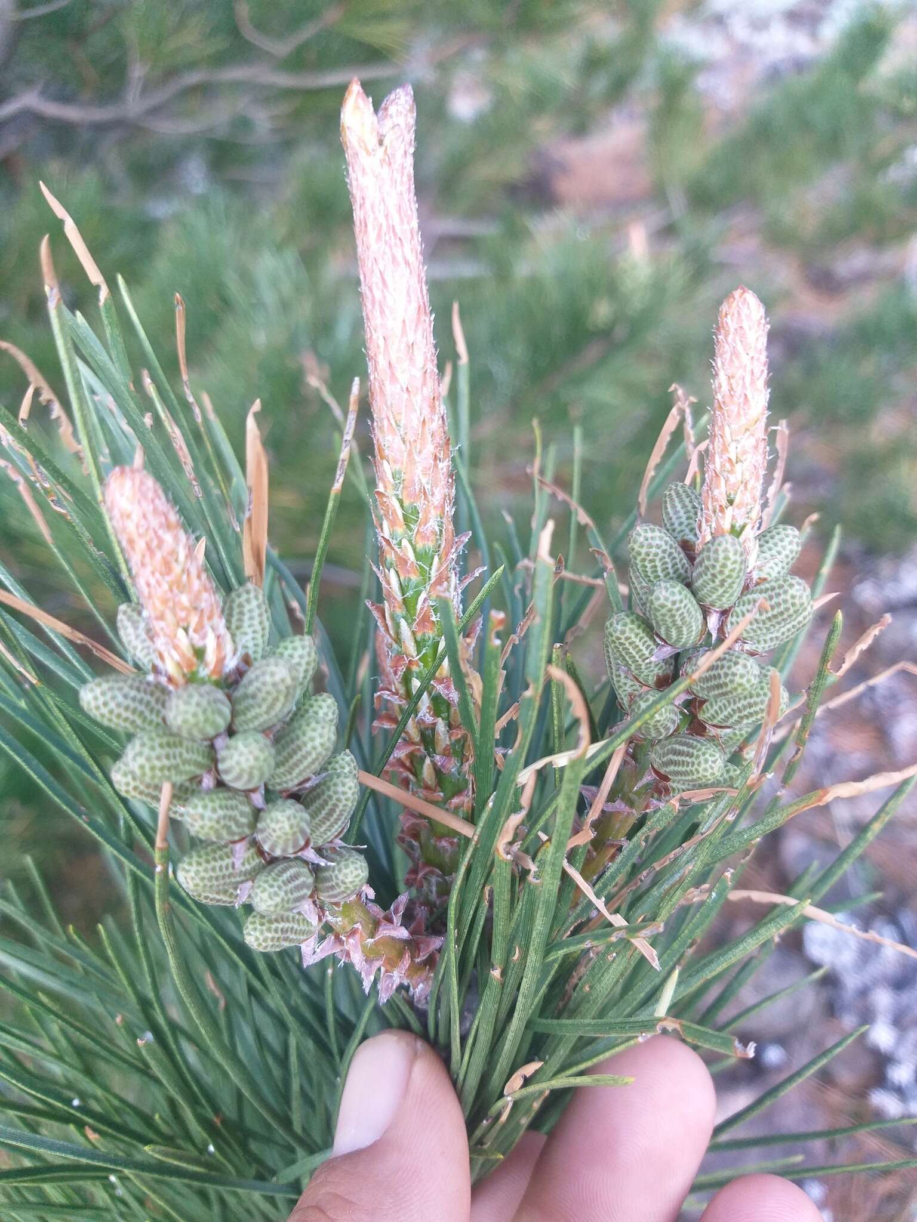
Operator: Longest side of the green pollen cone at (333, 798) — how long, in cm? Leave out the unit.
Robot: 1
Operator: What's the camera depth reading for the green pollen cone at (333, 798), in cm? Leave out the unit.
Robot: 11
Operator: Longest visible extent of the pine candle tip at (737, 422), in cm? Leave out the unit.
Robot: 3
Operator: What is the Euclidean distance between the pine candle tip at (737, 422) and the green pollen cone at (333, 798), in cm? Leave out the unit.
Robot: 6
